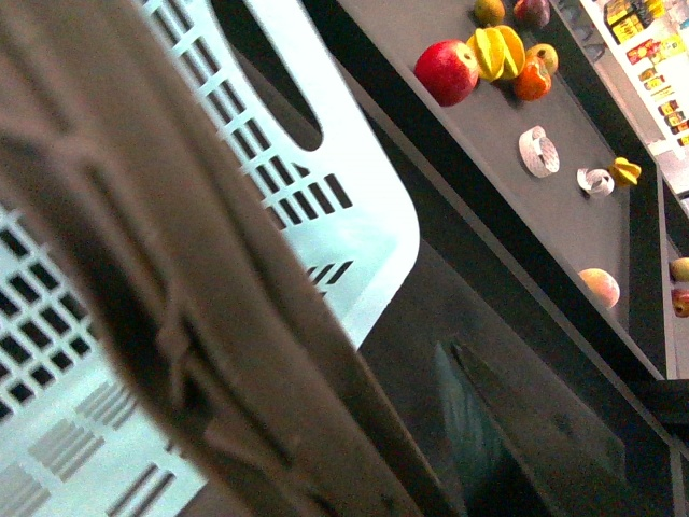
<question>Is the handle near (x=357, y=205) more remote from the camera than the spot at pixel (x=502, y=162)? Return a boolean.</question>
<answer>false</answer>
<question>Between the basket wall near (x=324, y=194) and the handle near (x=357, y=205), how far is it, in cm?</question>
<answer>2.3 centimeters</answer>
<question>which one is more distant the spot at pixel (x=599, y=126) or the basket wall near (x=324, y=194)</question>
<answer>the spot at pixel (x=599, y=126)</answer>
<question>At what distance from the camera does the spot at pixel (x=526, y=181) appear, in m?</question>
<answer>0.836 meters</answer>
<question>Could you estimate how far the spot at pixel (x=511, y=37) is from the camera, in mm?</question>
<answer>834 millimeters</answer>
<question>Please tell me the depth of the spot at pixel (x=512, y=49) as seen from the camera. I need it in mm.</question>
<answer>838 millimeters</answer>
